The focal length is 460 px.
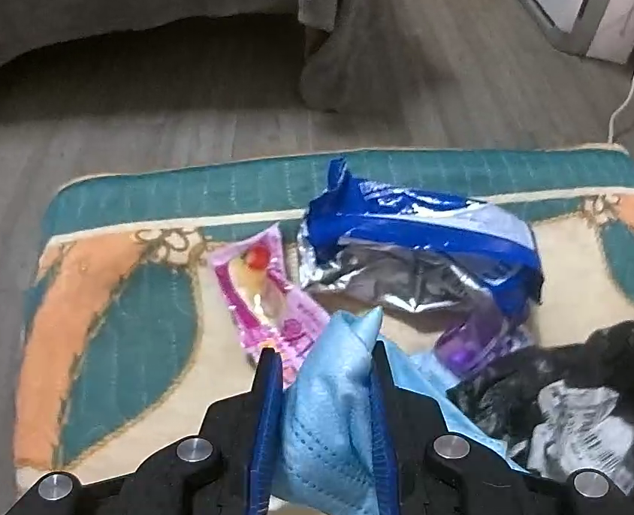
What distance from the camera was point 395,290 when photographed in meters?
0.28

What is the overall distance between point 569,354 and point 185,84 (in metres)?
0.74

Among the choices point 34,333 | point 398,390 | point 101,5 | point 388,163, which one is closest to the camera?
point 398,390

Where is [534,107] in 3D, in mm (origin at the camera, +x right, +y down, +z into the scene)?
(410, -282, 774)

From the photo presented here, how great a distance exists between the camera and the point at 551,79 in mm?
838

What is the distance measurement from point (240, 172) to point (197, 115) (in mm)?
443

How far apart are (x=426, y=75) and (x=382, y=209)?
2.071ft

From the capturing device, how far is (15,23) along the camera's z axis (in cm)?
58.9

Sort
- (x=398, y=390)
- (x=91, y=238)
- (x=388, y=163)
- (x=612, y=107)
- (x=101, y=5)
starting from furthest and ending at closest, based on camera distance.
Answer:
(x=612, y=107) → (x=101, y=5) → (x=388, y=163) → (x=91, y=238) → (x=398, y=390)

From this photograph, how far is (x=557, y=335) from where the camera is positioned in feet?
0.92

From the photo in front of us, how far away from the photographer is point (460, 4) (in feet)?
3.23

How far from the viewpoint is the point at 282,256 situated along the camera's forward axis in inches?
10.77

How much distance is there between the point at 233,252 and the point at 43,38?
25.54 inches

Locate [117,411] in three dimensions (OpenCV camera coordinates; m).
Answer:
(-0.116, 0.090, 0.242)

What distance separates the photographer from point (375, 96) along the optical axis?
75.6cm

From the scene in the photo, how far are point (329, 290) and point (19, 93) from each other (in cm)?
83.9

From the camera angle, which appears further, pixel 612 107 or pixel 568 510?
pixel 612 107

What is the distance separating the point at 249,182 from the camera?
0.32 meters

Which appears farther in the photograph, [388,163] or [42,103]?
[42,103]

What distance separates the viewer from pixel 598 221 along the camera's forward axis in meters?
0.32

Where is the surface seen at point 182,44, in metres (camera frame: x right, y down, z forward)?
(-0.268, -0.420, 0.823)

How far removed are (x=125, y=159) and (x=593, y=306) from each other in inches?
25.27

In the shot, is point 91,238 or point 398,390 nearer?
point 398,390
